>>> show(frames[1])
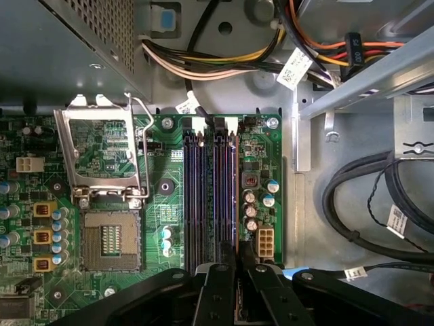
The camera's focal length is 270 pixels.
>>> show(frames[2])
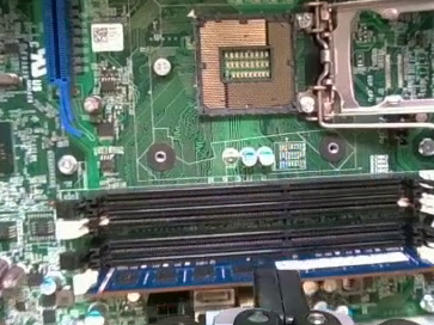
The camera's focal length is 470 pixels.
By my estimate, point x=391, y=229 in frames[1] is 18.5cm from the camera.
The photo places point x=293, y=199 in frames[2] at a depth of 20.2cm.
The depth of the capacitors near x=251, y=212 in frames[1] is 17.2cm.
